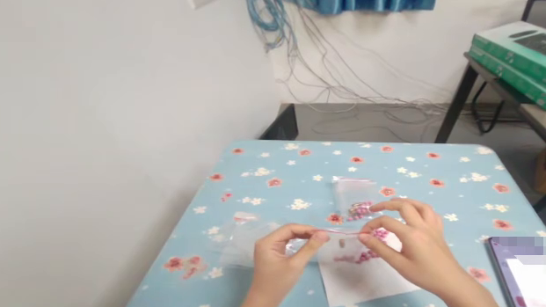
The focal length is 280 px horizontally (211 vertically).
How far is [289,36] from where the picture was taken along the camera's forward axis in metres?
1.725

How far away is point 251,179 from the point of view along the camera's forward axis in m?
0.572

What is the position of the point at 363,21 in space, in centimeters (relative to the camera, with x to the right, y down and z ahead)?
(53.0, -101.5, 164.2)

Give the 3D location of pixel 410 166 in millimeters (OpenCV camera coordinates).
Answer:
(281, 34, 531)

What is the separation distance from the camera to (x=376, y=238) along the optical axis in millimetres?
278

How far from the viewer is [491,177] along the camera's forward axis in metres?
0.467

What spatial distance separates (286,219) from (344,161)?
21.0 centimetres

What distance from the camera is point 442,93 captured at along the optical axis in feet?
6.444

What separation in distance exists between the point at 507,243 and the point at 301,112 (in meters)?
1.781

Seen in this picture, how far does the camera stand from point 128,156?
2.375 ft

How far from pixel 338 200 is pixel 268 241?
0.208 metres

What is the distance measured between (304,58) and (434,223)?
1.889m

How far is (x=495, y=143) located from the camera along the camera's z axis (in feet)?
4.823

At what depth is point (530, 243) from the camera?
0.339 meters

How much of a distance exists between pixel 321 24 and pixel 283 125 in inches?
35.11

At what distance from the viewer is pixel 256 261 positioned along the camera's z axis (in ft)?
0.995

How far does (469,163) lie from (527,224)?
0.190 meters

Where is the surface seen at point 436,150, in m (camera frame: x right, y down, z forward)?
(0.361, -0.012, 0.566)
